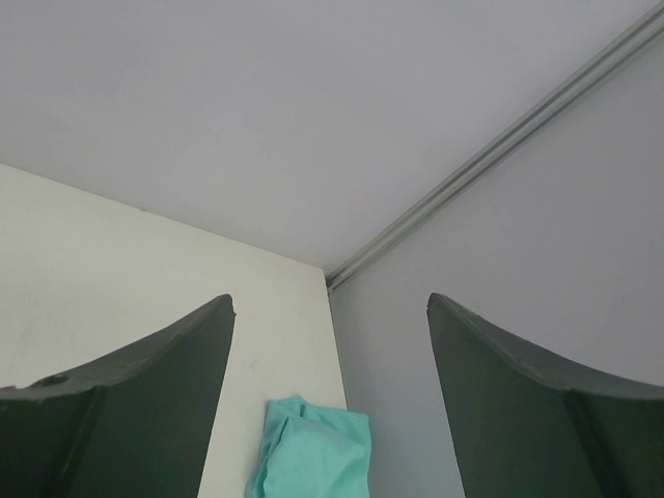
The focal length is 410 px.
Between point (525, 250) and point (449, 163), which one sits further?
point (449, 163)

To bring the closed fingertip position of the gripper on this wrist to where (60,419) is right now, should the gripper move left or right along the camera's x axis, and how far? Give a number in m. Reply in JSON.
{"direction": "left", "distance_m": 0.036}

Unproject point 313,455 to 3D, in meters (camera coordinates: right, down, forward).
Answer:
(-0.029, 0.297, 0.593)

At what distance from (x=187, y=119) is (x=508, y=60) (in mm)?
478

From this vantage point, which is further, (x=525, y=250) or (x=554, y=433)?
(x=525, y=250)

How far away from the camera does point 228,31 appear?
1.610 ft

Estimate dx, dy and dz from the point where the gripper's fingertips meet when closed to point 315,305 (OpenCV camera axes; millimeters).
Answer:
(-35, 90, 703)

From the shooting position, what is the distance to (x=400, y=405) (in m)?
0.719

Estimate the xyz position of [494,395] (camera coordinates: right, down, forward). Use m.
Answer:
(0.036, 0.031, 0.089)

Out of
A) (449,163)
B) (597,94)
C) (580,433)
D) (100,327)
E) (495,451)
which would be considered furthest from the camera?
(449,163)

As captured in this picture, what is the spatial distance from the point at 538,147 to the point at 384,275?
0.373 metres

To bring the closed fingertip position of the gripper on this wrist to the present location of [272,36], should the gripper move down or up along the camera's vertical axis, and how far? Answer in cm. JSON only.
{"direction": "up", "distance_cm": 29.0}

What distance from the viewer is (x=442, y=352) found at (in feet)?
0.431

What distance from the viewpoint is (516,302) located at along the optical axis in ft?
2.024

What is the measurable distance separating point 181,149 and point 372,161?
31.3 cm

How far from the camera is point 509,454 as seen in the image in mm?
82

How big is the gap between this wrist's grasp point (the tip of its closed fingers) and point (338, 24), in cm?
47.2

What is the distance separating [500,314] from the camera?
0.631m

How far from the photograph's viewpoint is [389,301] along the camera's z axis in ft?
2.693

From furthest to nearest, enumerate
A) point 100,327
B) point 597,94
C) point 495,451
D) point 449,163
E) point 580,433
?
point 449,163 > point 597,94 > point 100,327 > point 495,451 > point 580,433

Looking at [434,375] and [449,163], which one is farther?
[449,163]

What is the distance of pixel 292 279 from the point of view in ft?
2.774

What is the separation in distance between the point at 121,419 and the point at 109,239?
24.97 inches

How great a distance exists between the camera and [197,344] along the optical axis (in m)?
0.109

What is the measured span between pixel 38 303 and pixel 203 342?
1.718 ft

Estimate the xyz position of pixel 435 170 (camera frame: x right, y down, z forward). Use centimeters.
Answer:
(18.9, -15.5, 74.8)

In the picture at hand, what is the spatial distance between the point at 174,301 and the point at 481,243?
1.703 feet
